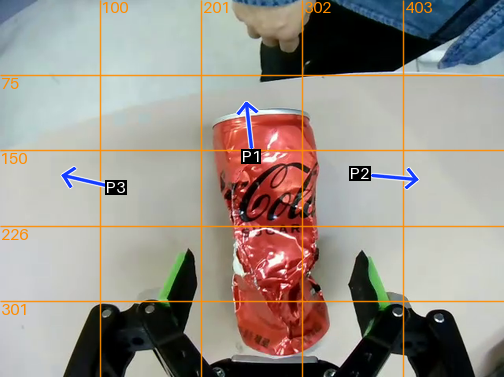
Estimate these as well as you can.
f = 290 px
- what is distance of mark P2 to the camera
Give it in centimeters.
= 18.2
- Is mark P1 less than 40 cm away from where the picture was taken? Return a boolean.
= true
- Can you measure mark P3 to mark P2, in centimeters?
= 24.8
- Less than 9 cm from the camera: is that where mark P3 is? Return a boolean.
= false
